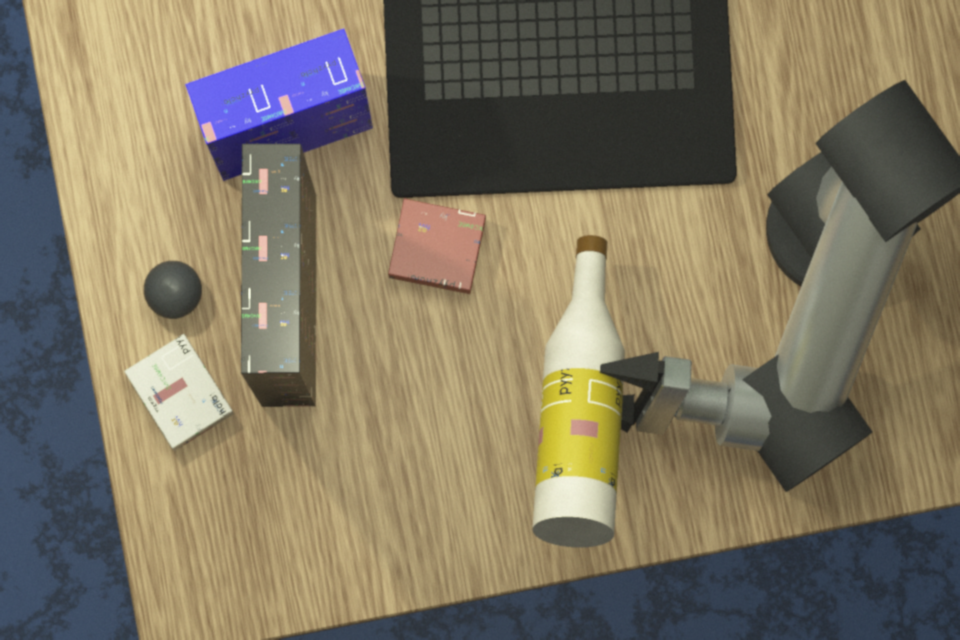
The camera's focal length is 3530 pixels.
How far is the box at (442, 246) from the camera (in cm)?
340.4
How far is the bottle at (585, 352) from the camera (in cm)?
347.3
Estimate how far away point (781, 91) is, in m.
3.465
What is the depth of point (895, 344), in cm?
343.2
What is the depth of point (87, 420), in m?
4.167
